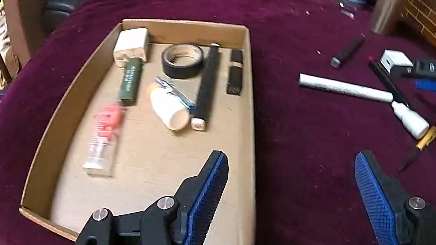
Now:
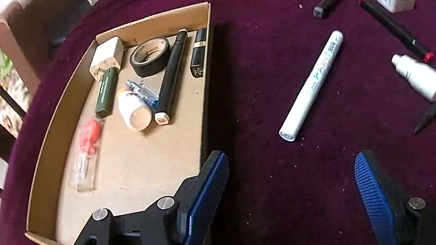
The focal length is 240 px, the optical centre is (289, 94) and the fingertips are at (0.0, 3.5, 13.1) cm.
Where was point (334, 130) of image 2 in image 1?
[343, 162]
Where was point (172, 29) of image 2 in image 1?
[202, 39]
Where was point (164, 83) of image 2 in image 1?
[200, 90]
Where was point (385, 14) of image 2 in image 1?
[387, 76]
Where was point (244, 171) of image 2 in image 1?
[273, 187]
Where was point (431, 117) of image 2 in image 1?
[413, 158]
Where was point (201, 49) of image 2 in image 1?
[237, 70]
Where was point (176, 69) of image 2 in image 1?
[212, 81]
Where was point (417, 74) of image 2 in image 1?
[409, 117]
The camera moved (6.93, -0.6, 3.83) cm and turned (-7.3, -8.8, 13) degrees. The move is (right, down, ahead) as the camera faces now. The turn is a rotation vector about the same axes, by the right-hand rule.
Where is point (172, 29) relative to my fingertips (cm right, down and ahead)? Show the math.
In image 1: (202, 39)
Lens distortion: too large to triangulate
Estimated depth: about 29.6 cm
Right of the camera: about -16.2 cm
Down from the camera: about -9.0 cm
From the fingertips = (right, down, depth) - fingertips = (-16.2, -9.0, 29.6) - (0.0, 3.5, 13.1) = (-16.2, -12.5, 16.5) cm
Would the fingertips close on that exact spot? no
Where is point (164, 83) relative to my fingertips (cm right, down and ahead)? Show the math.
In image 1: (200, 90)
Lens distortion: too large to triangulate
Estimated depth: about 22.5 cm
Right of the camera: about -13.0 cm
Down from the camera: about -1.2 cm
From the fingertips = (right, down, depth) - fingertips = (-13.0, -1.2, 22.5) - (0.0, 3.5, 13.1) = (-13.0, -4.7, 9.4) cm
Would the fingertips close on that exact spot? no
